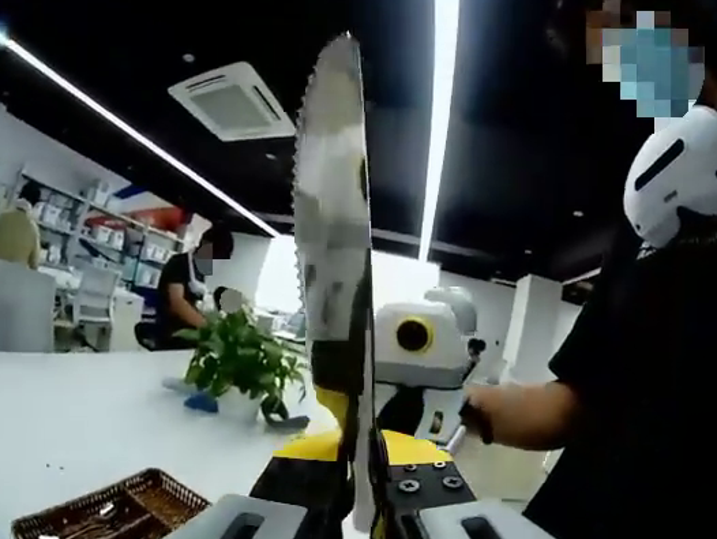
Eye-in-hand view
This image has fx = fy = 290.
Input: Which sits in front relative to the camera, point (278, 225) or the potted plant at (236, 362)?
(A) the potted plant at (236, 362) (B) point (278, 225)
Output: (A)
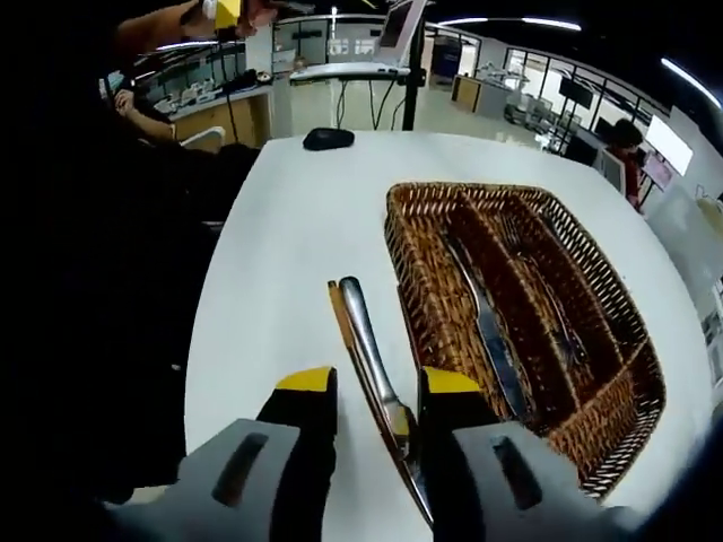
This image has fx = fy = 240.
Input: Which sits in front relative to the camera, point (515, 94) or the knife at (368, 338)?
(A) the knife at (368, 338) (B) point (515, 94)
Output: (A)
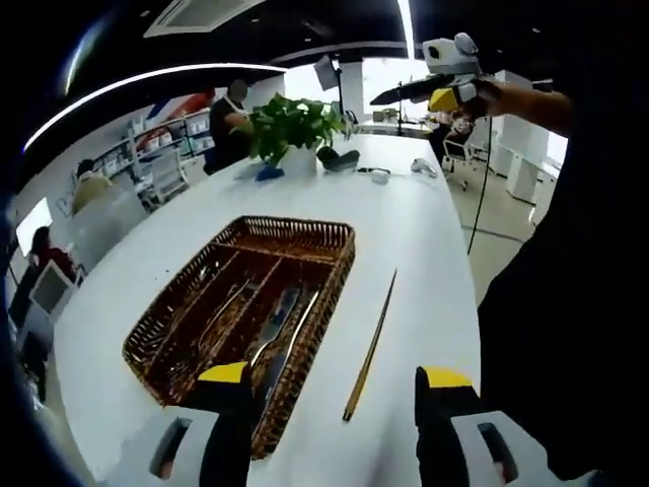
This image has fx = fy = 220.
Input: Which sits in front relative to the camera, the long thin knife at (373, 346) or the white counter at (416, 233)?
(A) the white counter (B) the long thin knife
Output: (B)
